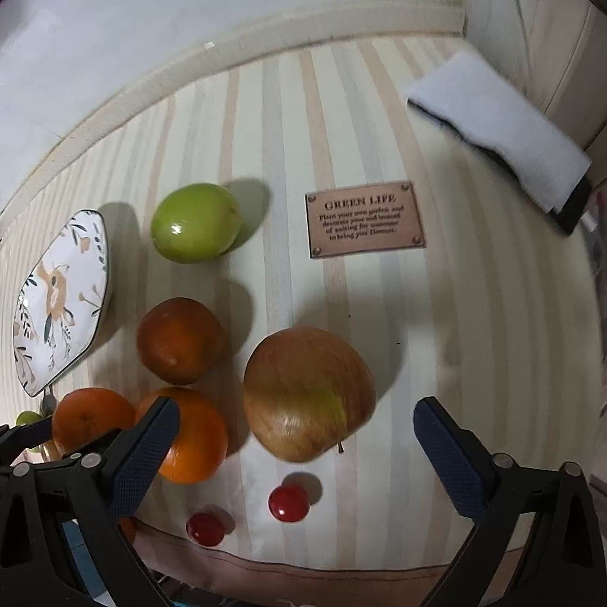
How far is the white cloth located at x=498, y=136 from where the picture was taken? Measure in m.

0.134 m, roughly.

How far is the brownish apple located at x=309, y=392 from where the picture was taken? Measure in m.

0.114 m, roughly.

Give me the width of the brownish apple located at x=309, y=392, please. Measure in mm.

I'd estimate 59 mm.

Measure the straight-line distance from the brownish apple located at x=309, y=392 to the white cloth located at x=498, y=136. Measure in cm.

Best guess: 20.9 cm.

